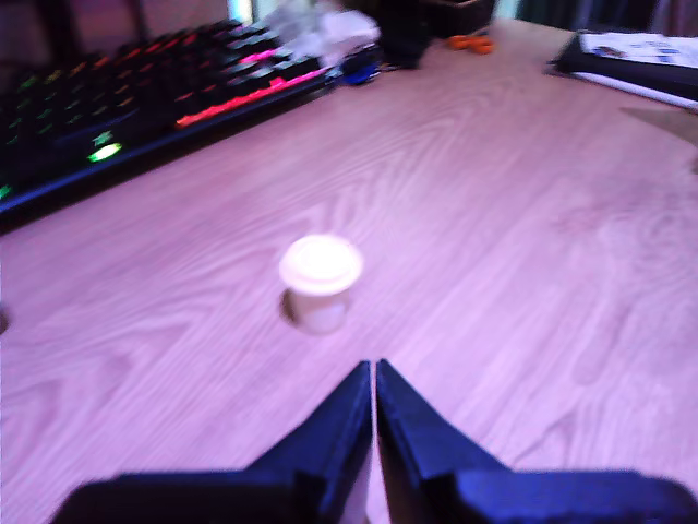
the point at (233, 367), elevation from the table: 0 cm
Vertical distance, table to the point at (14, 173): 3 cm
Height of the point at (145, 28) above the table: 3 cm
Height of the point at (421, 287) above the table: 0 cm
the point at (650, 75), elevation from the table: 2 cm
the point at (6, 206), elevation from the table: 2 cm
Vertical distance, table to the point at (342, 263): 4 cm
